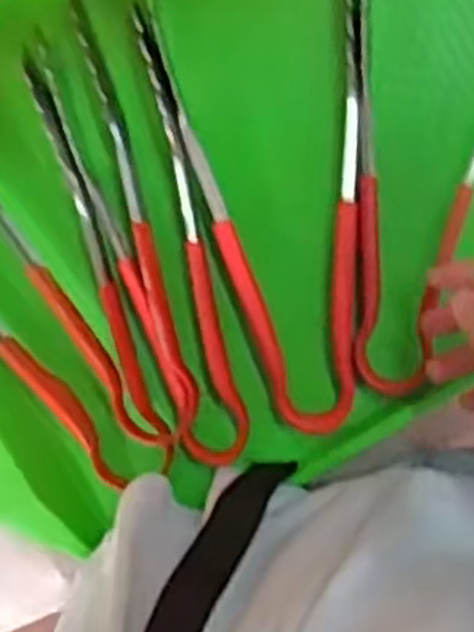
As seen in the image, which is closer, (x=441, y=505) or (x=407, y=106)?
(x=441, y=505)

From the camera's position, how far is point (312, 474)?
1.731 feet

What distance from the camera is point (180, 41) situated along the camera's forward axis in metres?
0.52

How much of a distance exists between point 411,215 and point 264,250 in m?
0.08

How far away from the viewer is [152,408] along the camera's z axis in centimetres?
53.3

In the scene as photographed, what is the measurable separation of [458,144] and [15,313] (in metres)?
0.26

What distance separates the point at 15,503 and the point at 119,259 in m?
0.14

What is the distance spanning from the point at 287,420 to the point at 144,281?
0.10 metres

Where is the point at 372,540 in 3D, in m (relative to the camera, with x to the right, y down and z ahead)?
(0.058, 0.096, 0.429)

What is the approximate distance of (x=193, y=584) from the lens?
16.26 inches

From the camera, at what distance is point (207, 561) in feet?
1.41

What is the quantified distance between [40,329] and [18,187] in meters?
0.08

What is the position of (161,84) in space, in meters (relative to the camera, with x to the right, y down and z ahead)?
(-0.036, -0.113, 0.493)

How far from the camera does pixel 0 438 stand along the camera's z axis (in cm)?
53.0

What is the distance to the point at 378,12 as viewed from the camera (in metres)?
0.52

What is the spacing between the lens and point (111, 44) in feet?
1.72

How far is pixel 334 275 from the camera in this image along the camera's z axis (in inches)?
20.08

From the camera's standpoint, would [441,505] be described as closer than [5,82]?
Yes

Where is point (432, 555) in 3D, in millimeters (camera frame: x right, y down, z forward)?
(81, 99, 415)

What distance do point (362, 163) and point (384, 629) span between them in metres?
0.23
